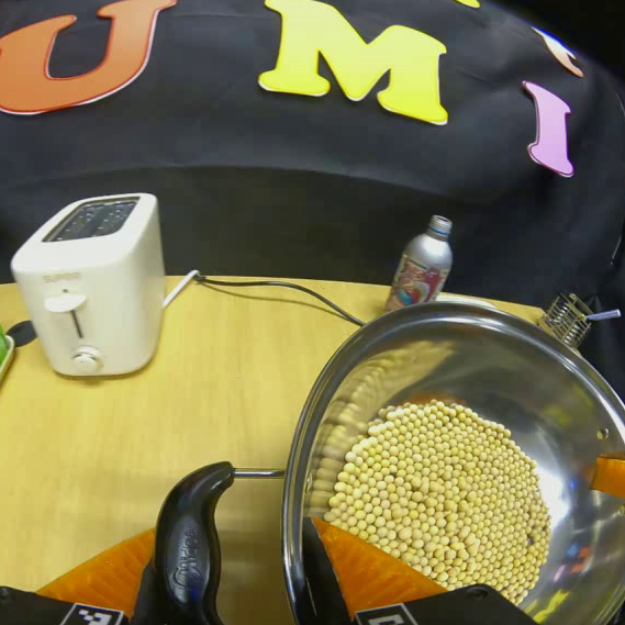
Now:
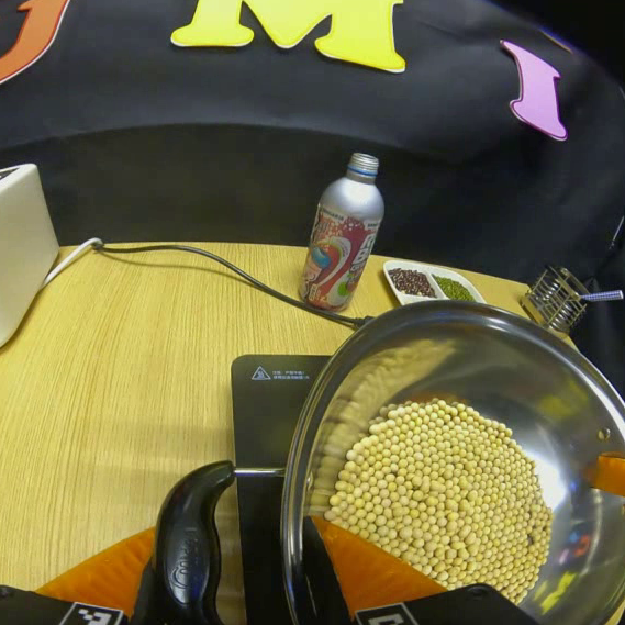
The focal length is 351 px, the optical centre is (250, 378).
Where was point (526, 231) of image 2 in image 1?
[536, 260]
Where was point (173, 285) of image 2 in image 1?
[284, 315]
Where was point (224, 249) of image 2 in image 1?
[314, 286]
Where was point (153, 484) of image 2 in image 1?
hidden
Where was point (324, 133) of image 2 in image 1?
[384, 183]
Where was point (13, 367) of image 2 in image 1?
[163, 384]
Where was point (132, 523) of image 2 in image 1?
hidden
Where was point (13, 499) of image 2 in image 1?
hidden
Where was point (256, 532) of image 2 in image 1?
hidden
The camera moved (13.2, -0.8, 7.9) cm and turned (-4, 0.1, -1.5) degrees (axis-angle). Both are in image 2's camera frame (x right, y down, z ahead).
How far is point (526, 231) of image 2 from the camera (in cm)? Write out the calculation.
In image 1: (536, 260)
Lens distortion: too large to triangulate
Depth: about 45.1 cm
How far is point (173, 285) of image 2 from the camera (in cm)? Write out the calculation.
In image 1: (284, 315)
Lens distortion: too large to triangulate
Depth: about 36.8 cm
